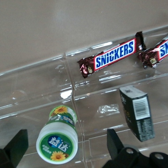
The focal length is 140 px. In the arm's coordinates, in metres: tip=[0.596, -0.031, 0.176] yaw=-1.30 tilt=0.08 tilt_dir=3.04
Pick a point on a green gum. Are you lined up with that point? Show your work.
Green gum: at (57, 142)
Spot straight below the gripper: (75, 90)
Offset right in the image ≈ -0.017 m
Offset up in the image ≈ -0.024 m
Image right, in the arm's axes = (cos(yaw), sin(yaw)) = (cos(-1.30), sin(-1.30)) = (0.267, -0.964)
Image up, in the arm's axes = (-sin(yaw), cos(yaw)) = (0.964, 0.267)
Move = offset right * image right + offset up * image up = -0.017 * (0.267, -0.964) + (-0.024) * (0.964, 0.267) = (-0.028, 0.010) m
Target = tip + move = (0.596, -0.031) + (-0.028, 0.010) = (0.568, -0.021) m
Distance to move = sqrt((-0.028)^2 + 0.010^2) = 0.030 m
Lined up (within 0.02 m)? 0.030 >= 0.02, so no
